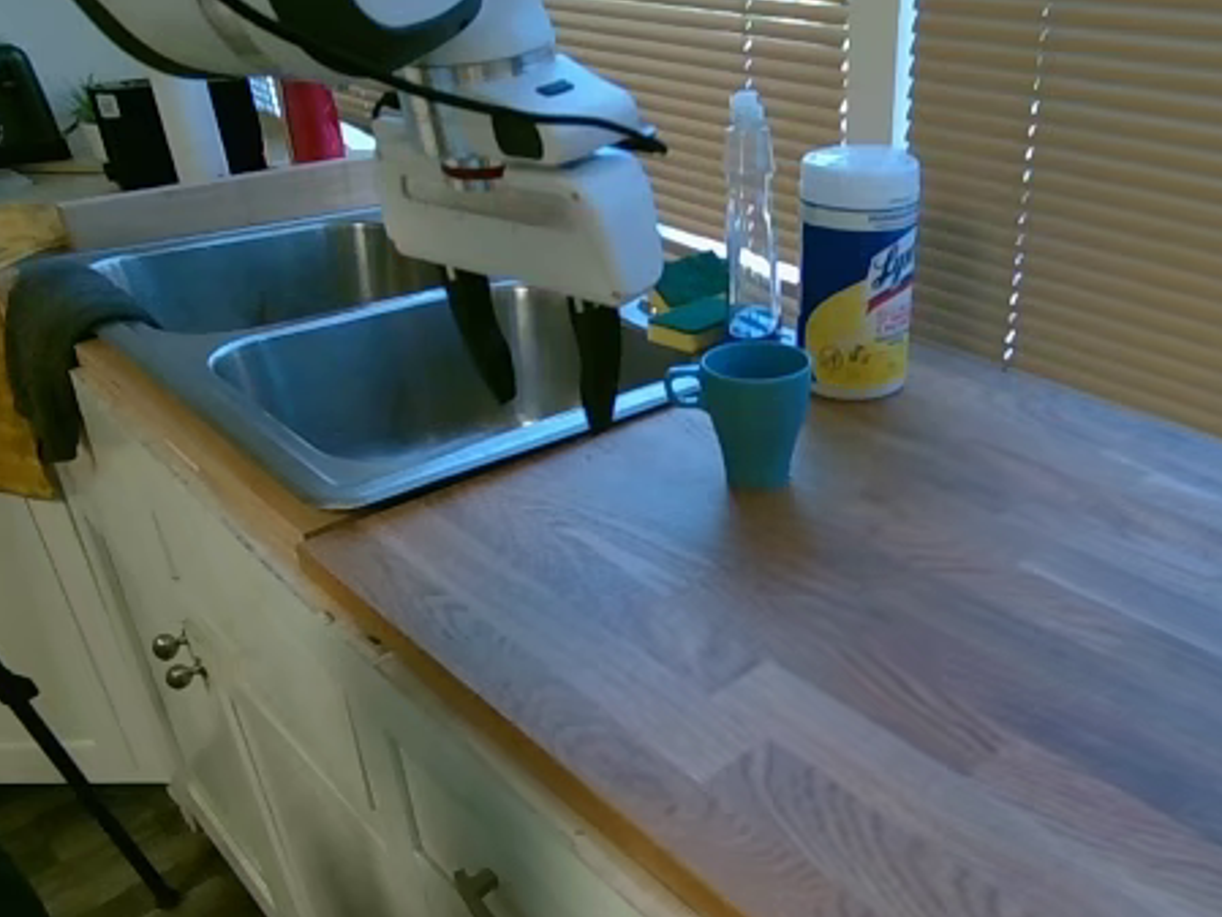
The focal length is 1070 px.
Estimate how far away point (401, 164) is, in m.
0.622
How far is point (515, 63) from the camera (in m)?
0.538
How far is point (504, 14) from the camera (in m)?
0.528
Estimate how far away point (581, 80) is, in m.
0.566
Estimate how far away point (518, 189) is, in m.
0.571
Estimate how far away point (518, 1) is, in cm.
53.1
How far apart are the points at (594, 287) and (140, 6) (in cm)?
23.4
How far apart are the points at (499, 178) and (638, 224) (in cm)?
8.1
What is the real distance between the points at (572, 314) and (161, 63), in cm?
22.6
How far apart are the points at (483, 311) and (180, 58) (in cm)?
21.3
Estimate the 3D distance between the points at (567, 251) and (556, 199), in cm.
2.8
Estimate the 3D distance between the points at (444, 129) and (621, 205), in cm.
9.8
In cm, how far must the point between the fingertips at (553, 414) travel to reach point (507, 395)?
4.1
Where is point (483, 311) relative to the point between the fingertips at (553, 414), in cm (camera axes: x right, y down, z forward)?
-4.0, -6.2, -2.1
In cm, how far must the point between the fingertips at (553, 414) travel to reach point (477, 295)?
8.7
